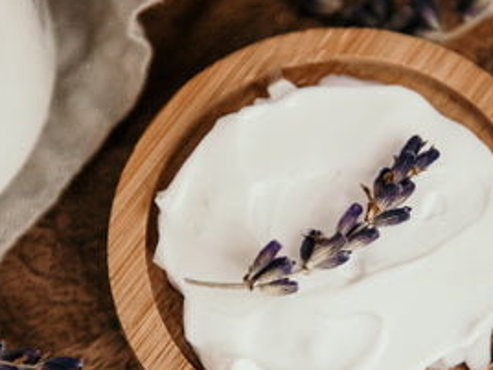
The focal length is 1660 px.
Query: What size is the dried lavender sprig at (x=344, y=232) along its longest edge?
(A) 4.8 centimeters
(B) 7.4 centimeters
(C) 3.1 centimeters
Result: (A)
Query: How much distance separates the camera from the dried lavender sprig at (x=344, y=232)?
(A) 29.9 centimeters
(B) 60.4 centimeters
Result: (A)
